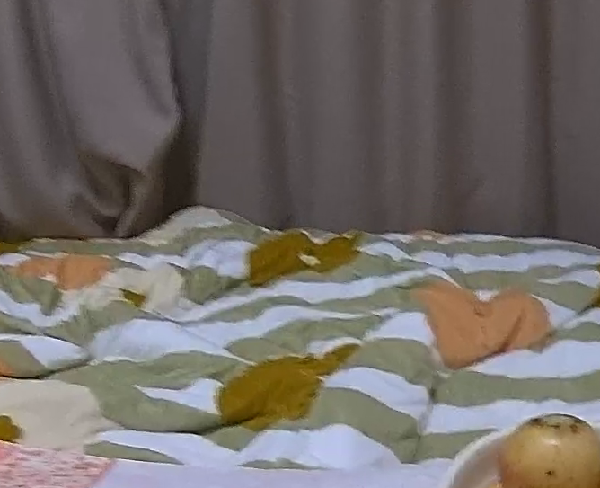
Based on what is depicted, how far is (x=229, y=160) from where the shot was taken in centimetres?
152.4

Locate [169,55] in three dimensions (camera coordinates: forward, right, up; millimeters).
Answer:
(1358, -274, 402)

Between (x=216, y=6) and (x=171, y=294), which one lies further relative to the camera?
(x=216, y=6)

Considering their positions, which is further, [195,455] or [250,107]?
[250,107]

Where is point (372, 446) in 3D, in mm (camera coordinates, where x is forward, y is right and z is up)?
(727, 80, -226)

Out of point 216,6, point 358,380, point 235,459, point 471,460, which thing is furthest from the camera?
point 216,6

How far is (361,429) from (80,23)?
3.430 feet

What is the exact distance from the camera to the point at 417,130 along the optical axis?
147.3cm

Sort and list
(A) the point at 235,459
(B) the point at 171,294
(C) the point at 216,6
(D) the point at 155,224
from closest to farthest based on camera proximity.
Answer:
1. (A) the point at 235,459
2. (B) the point at 171,294
3. (C) the point at 216,6
4. (D) the point at 155,224

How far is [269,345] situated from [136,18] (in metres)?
0.761

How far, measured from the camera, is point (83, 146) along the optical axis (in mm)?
1418

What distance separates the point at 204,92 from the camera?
4.793 feet

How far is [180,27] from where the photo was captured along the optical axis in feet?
4.618

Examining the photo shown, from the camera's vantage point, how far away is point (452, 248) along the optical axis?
135.3 centimetres

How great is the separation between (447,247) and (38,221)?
0.915 meters

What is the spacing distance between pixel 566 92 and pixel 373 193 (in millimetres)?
510

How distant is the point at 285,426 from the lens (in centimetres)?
78.8

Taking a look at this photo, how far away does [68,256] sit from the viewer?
124.9 centimetres

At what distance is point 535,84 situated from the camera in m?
1.425

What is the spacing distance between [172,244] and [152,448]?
2.062 ft

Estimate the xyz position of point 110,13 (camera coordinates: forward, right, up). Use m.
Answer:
(1.315, -0.395, 0.494)

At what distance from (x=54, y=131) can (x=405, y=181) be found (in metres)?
0.802

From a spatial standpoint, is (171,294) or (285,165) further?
(285,165)
